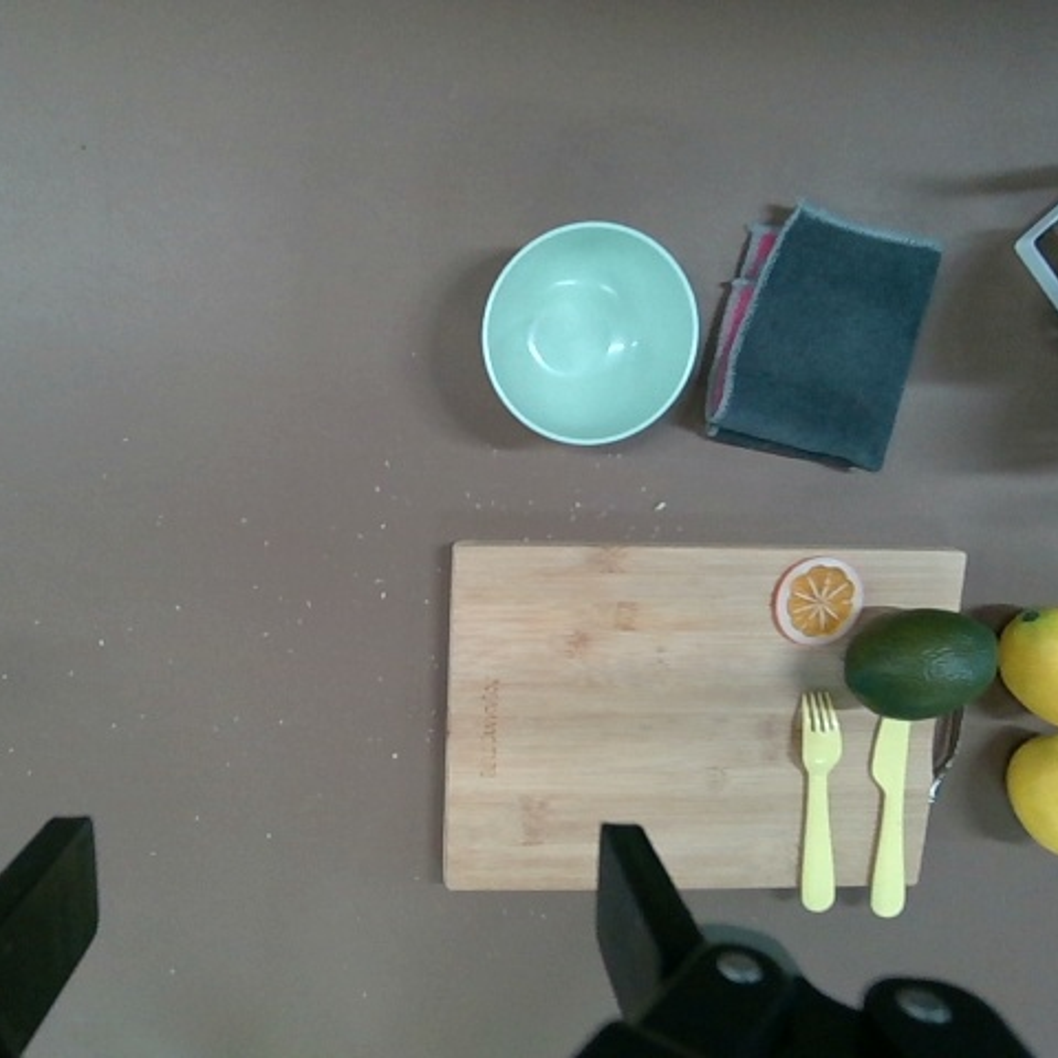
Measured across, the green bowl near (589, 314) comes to 12 centimeters.
